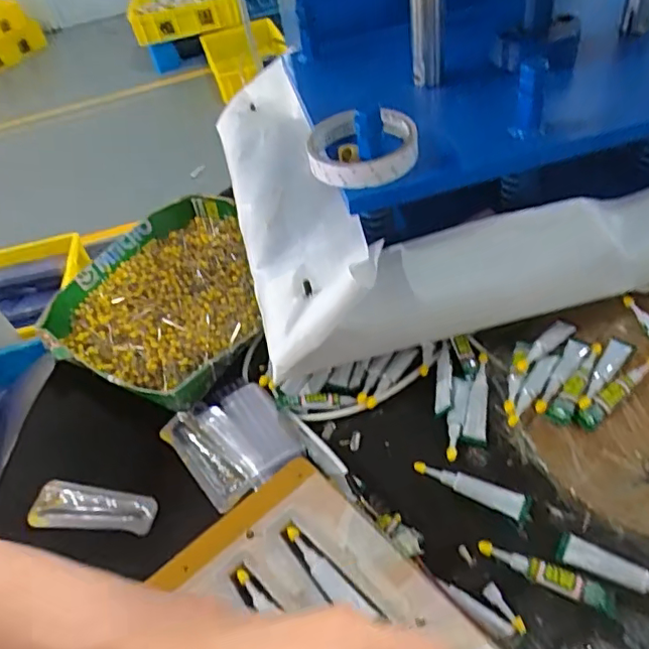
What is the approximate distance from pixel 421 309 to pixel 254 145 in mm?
318

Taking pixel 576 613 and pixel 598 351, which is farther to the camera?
pixel 598 351

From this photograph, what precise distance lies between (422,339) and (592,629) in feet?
0.784

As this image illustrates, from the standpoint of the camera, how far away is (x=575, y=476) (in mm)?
424

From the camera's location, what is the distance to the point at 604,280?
19.11 inches

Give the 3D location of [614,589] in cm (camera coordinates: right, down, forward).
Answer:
(18.6, 17.0, 36.7)

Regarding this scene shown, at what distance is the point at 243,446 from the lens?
46.2 cm

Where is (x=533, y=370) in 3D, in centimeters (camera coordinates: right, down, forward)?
(17.4, 3.8, 47.4)

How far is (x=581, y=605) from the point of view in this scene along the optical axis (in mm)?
359

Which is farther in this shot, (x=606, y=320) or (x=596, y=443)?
(x=606, y=320)

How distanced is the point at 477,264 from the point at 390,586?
0.260 meters

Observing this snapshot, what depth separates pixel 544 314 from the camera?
0.515 m

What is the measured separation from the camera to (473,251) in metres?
0.477

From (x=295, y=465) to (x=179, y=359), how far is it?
6.45 inches

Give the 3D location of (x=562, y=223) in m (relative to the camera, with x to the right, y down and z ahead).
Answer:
(0.196, -0.083, 0.469)

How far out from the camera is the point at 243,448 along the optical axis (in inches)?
18.13

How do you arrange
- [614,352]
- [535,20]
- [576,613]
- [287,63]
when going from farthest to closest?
[287,63] > [535,20] > [614,352] > [576,613]

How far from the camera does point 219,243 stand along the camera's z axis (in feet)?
2.100

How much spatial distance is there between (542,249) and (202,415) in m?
0.316

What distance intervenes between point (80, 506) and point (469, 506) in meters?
0.298

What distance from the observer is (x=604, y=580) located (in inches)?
14.56

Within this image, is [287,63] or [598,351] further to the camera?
[287,63]

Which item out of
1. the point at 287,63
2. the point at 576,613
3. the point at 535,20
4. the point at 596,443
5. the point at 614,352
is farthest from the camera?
the point at 287,63
